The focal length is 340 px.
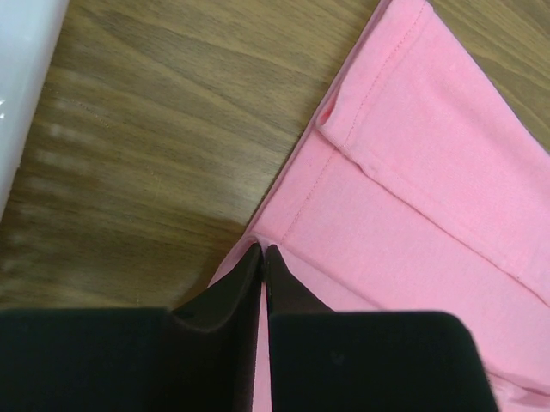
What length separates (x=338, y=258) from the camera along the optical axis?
185mm

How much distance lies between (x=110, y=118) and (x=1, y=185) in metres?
0.05

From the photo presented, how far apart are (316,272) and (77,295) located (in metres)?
0.12

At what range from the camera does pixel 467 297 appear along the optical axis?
22.8 centimetres

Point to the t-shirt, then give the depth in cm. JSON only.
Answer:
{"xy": [412, 197], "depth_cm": 19.6}

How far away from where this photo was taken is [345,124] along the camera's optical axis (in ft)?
0.55

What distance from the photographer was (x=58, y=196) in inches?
5.38

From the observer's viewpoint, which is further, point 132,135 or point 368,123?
point 368,123

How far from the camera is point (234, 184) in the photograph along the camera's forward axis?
0.16 meters

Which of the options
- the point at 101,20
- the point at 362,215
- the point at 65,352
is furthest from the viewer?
the point at 362,215

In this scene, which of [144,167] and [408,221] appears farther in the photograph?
[408,221]

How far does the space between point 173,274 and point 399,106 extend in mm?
145

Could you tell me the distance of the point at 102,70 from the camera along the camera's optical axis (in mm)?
134

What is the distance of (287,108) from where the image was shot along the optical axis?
16.3 centimetres

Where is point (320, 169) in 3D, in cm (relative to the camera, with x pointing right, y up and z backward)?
(2.2, 2.1, -17.2)

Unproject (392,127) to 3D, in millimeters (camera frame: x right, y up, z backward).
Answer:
(62, 45, -181)

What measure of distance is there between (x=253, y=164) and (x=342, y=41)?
3.02 inches

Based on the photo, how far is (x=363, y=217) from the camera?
188mm
